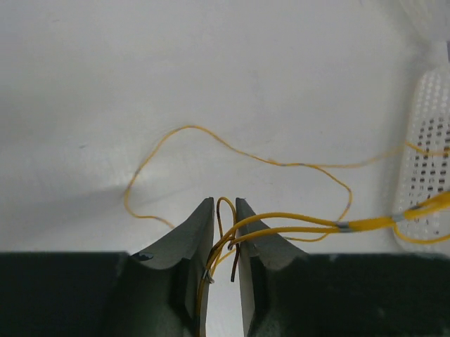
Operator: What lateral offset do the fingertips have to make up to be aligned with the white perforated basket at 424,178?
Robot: Estimate: 300 millimetres to the right.
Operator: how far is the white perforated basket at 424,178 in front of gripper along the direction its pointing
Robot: Still 159 millimetres.
